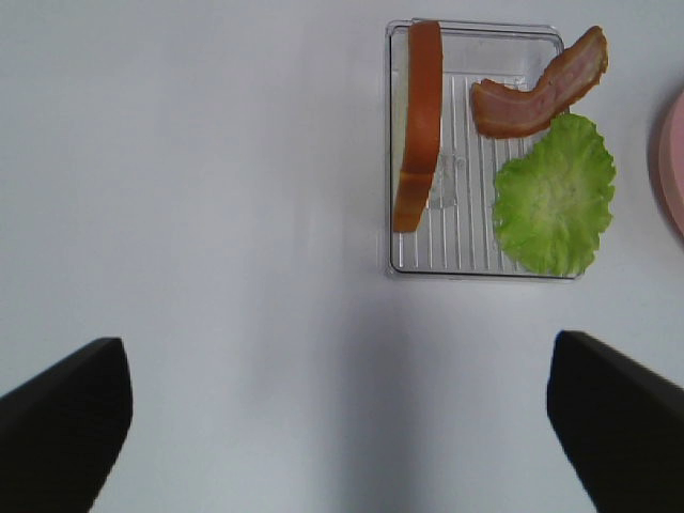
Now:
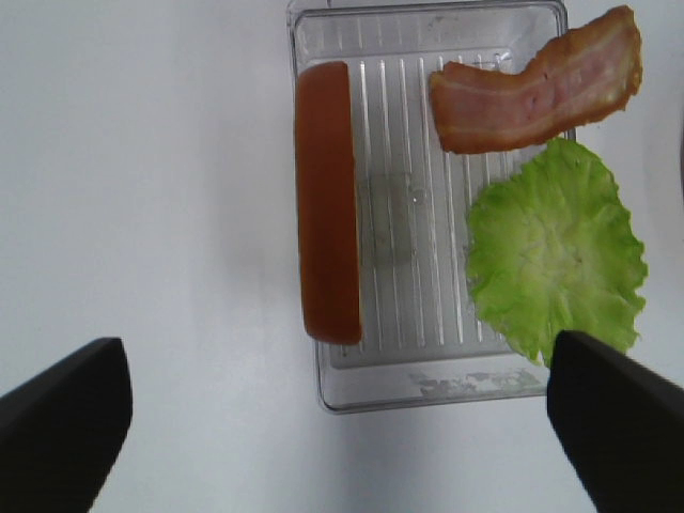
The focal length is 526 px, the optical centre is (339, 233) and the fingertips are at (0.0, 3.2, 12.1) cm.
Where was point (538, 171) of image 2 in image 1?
[545, 146]
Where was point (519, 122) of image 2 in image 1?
[532, 118]
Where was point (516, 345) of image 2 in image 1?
[528, 267]
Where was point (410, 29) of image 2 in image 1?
[460, 53]
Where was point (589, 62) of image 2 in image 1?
[577, 65]
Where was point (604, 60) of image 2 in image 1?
[586, 60]
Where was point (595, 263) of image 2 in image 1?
[584, 185]
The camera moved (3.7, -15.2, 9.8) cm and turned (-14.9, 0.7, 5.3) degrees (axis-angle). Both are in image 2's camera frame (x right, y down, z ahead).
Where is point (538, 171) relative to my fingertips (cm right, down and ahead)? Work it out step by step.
Match in image 1: (545, 146)
Lens distortion: small
With the camera's turn undone = (545, 146) rotated by (14.9, -0.7, -5.3) degrees = (539, -24)
Disparity in y = -24 − 171 = -195 px
Pixels from centre = -24 − 233 = -257 px
Depth = (focal length × move down − pixels from centre × move ahead) ÷ disparity = (526 × (-15.2) − (-257) × 9.8) ÷ (-195) = (-7995.2 − (-2518.6)) ÷ (-195) = -5476.6 ÷ (-195) = 28.1 cm
Right of the camera = (x − centre x) × depth ÷ focal length = (538 − 339) × 28.1 ÷ 526 = 10.6 cm
Down from the camera = (y − centre y) × depth ÷ focal length = (171 − 233) × 28.1 ÷ 526 = -3.3 cm
From the fingertips = (right, down, depth) − fingertips = (10.6, -3.3, 28.1) − (0.0, 3.2, 12.1) = (10.6, -6.5, 16.0) cm
Between the fingers? no
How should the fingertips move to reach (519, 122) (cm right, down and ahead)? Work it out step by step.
Match in image 1: (532, 118)
Lens distortion: small
With the camera's turn undone = (532, 118) rotated by (14.9, -0.7, -5.3) degrees = (525, -56)
Disparity in y = -56 − 122 = -178 px
Pixels from centre = -56 − 233 = -289 px
Depth = (focal length × move down − pixels from centre × move ahead) ÷ disparity = (526 × (-15.2) − (-289) × 9.8) ÷ (-178) = (-7995.2 − (-2832.2)) ÷ (-178) = -5163 ÷ (-178) = 29.0 cm
Right of the camera = (x − centre x) × depth ÷ focal length = (519 − 339) × 29.0 ÷ 526 = 9.9 cm
Down from the camera = (y − centre y) × depth ÷ focal length = (122 − 233) × 29.0 ÷ 526 = -6.1 cm
From the fingertips = (right, down, depth) − fingertips = (9.9, -6.1, 29.0) − (0.0, 3.2, 12.1) = (9.9, -9.3, 16.9) cm
Between the fingers? no
